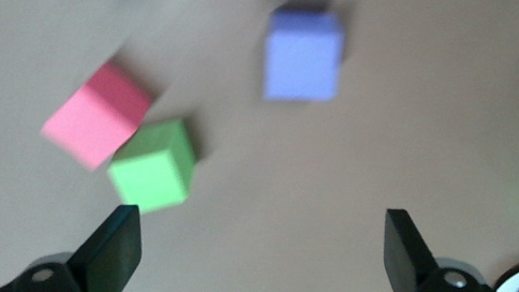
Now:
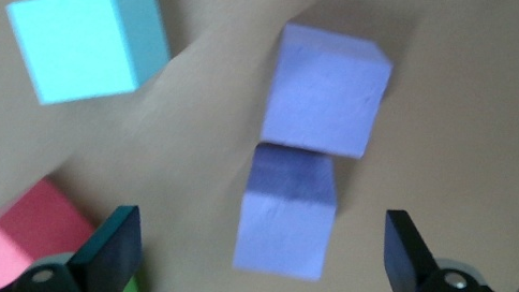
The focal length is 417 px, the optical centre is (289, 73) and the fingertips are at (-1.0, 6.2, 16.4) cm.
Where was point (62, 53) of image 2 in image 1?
out of view
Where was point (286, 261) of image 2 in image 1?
[307, 85]
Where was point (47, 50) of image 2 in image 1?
out of view
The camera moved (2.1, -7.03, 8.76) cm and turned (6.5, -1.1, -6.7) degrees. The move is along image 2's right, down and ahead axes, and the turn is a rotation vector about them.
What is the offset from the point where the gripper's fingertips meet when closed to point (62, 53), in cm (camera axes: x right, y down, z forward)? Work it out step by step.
Same point in image 1: out of view, so can't triangulate
Depth ~ 23.1 cm
Right of the camera = (x - centre x) * depth / focal length = (62 - 289) * 23.1 / 417 = -12.6 cm
Down from the camera = (y - centre y) * depth / focal length = (53 - 73) * 23.1 / 417 = -1.1 cm
Offset = (right, down, depth) - fingertips = (-12.6, -1.1, 23.1) - (-1.0, 6.2, 16.4) = (-11.6, -7.3, 6.7) cm
Would the fingertips close on that exact spot? no
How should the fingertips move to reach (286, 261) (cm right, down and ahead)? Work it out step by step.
Same point in image 1: (307, 85)
Lens distortion: small
Corrected for the turn = (307, 85) rotated by (-6.5, 1.1, 6.7) degrees = (311, 135)
Shift in y = 135 - 261 = -126 px
Pixels from centre = 135 - 73 = 62 px
Depth = (focal length * move down - pixels from centre * move ahead) / shift = (417 * (-7.03) - 62 * 8.76) / (-126) = (-2931.51 - 543.12) / (-126) = -3474.63 / (-126) = 27.6 cm
Right of the camera = (x - centre x) * depth / focal length = (286 - 289) * 27.6 / 417 = -0.2 cm
Down from the camera = (y - centre y) * depth / focal length = (261 - 73) * 27.6 / 417 = 12.4 cm
Offset = (right, down, depth) - fingertips = (-0.2, 12.4, 27.6) - (-1.0, 6.2, 16.4) = (0.8, 6.2, 11.2) cm
Would the fingertips close on that exact spot? no
